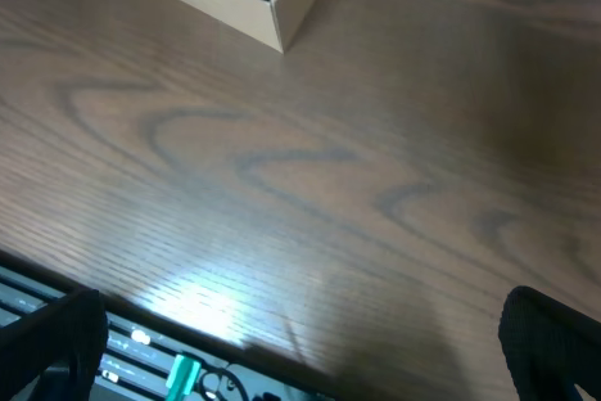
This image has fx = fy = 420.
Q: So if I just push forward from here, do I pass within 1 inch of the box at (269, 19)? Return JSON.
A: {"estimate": false}
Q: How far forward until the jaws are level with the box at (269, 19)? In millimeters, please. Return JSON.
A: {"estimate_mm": 290}
